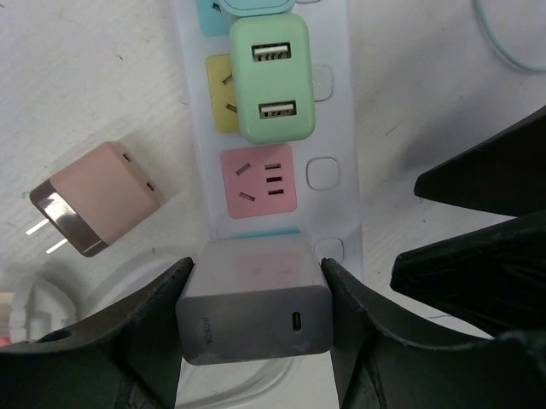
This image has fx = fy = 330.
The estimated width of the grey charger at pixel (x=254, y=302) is 5.0 centimetres.
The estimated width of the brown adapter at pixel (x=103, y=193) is 4.7 centimetres.
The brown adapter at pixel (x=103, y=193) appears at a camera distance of 15.4 centimetres.
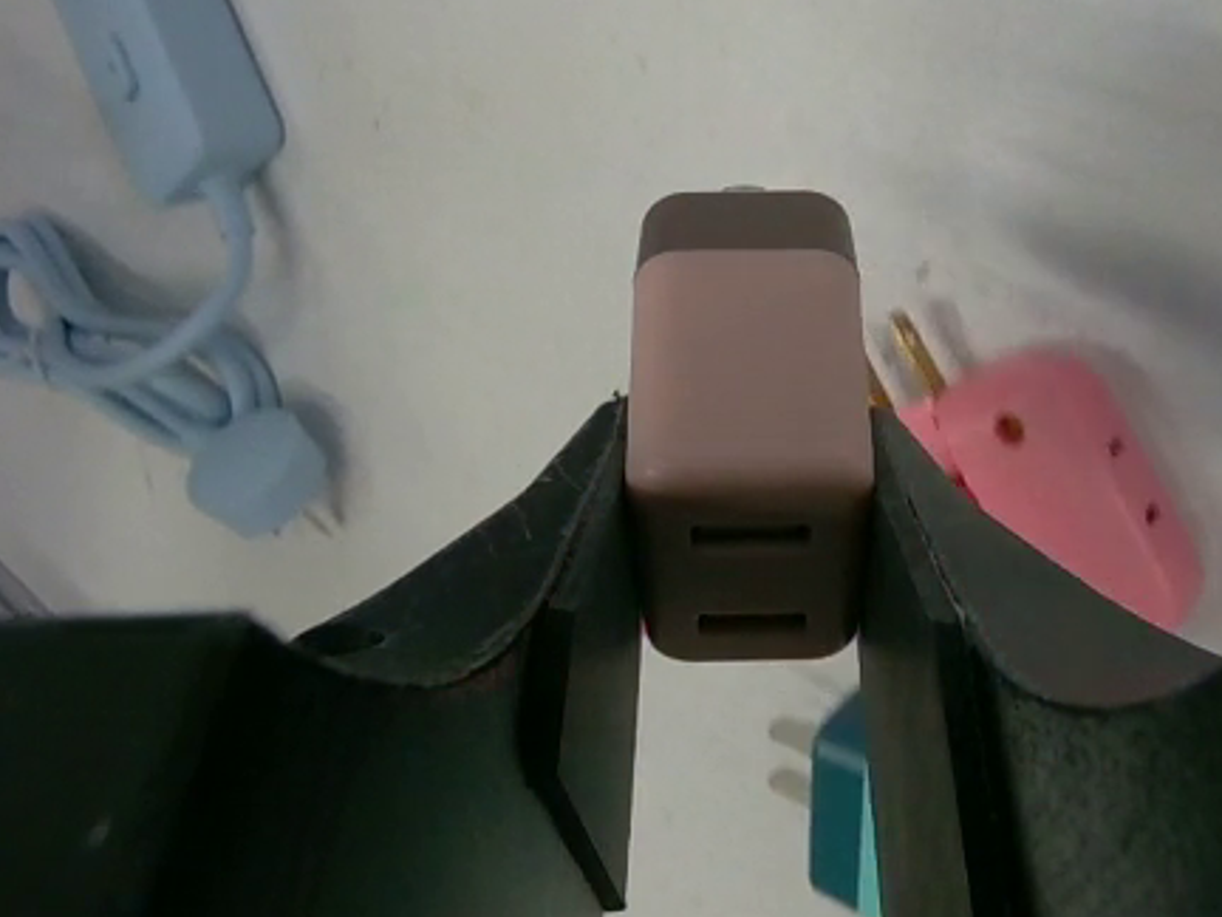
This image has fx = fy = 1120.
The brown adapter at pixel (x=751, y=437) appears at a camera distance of 11.5 centimetres.
